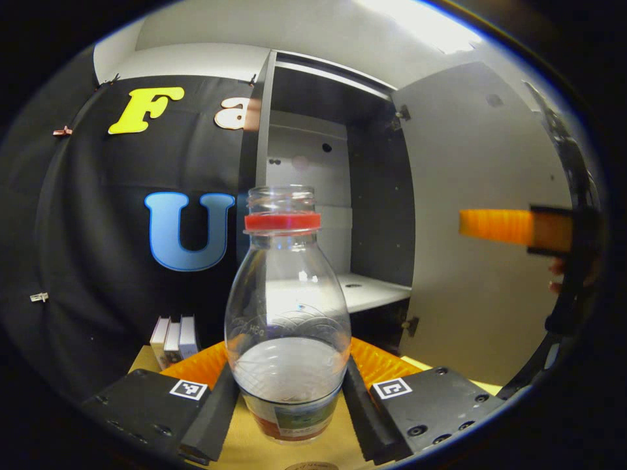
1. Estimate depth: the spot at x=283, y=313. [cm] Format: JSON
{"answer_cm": 7.9}
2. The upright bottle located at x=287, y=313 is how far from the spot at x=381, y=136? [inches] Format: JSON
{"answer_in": 25.4}
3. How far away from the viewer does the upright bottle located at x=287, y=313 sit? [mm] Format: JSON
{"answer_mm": 79}
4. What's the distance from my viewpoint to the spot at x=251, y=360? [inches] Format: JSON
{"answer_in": 3.0}
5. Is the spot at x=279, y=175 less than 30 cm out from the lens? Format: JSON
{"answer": false}
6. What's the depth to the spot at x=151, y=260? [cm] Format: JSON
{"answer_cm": 54.5}
